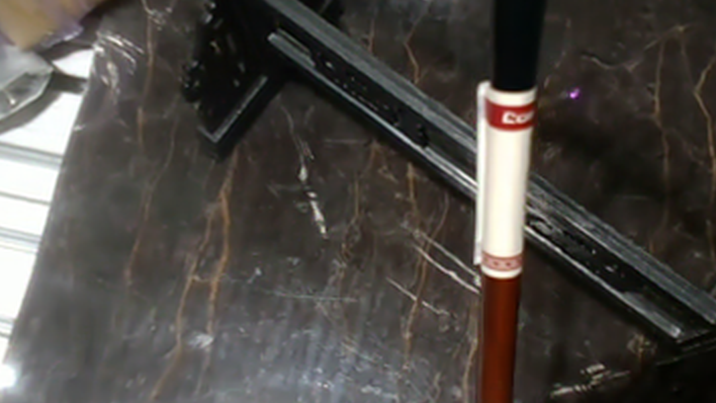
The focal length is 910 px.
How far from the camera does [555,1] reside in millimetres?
488

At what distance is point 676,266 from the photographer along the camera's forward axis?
450mm

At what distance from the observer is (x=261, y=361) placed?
45.0 cm

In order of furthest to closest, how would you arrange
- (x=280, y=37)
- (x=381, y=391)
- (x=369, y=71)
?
(x=381, y=391), (x=280, y=37), (x=369, y=71)

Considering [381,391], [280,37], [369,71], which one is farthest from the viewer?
[381,391]

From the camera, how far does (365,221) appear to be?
0.47 m

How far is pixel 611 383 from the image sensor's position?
43.8 cm

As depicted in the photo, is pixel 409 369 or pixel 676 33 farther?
pixel 676 33

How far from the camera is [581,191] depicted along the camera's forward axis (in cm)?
46.3

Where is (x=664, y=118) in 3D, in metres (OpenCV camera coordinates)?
(0.153, -0.041, 0.469)

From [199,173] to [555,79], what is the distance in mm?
190

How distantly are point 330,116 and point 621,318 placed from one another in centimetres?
17.7

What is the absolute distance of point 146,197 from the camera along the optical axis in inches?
18.67

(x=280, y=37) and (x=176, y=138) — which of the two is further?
(x=176, y=138)

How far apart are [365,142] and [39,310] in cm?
18.8

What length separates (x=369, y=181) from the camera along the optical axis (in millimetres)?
470

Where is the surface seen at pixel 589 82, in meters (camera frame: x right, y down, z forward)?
(0.118, -0.061, 0.476)

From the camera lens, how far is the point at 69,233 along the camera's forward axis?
1.548 ft

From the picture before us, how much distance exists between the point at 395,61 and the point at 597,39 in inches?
4.09

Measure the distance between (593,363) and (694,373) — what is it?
9.2cm

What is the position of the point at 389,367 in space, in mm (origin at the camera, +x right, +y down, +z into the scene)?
(15, 81, 446)

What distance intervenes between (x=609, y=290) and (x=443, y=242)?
10.4 centimetres

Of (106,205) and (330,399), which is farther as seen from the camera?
(106,205)
